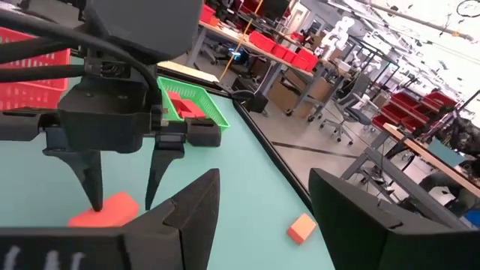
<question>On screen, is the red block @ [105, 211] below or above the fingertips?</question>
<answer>below</answer>
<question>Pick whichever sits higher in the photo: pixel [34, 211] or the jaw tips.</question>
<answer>the jaw tips</answer>
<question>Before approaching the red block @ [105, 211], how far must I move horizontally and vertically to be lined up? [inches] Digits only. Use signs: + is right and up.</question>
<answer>-5.8, -4.0</answer>
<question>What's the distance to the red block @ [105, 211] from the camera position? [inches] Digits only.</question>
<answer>9.6</answer>
